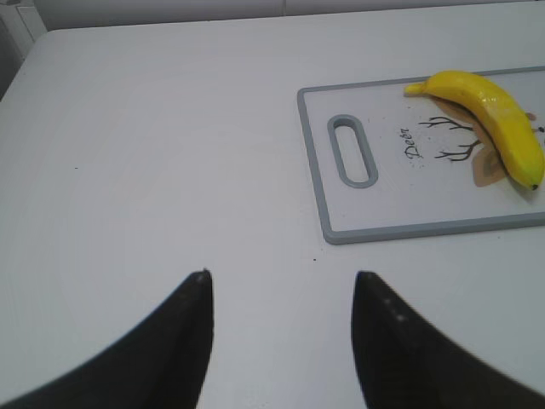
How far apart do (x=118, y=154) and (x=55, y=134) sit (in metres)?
0.093

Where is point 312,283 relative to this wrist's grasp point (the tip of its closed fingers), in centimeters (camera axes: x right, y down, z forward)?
(3.0, 4.7, 24.8)

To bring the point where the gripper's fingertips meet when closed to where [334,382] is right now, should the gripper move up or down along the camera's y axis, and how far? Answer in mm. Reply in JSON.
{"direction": "down", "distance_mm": 110}

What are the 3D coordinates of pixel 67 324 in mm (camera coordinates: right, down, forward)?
(-174, 110, 353)

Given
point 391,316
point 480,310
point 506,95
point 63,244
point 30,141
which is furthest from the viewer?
point 30,141

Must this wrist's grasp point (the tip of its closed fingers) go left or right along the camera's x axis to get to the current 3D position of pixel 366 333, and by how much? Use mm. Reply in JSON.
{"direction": "right", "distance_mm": 21}

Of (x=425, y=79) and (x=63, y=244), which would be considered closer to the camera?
(x=63, y=244)

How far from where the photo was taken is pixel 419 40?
59.6 cm

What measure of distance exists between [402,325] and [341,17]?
63.5 cm

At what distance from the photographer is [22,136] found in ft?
1.656

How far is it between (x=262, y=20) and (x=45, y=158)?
374mm

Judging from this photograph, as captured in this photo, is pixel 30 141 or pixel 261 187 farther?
pixel 30 141

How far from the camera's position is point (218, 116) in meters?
0.513

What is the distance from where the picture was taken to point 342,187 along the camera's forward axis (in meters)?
0.426

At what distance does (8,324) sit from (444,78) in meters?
0.505

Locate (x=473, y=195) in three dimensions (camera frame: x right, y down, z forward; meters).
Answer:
(0.195, 0.003, 0.413)

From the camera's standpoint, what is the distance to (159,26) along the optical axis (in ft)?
2.142

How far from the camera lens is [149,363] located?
2.87 inches

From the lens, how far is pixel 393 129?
476 mm

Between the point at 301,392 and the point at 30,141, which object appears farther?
the point at 30,141

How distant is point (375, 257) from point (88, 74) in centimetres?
45.8

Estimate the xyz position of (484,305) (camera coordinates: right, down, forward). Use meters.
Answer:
(0.174, 0.094, 0.349)

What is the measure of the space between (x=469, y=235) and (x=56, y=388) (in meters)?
0.392

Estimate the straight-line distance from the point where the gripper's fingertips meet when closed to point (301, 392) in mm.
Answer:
225

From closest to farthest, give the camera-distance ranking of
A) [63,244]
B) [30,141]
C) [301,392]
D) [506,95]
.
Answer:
[301,392]
[63,244]
[506,95]
[30,141]

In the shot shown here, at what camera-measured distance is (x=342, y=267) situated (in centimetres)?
37.6

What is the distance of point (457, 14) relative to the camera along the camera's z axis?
633 mm
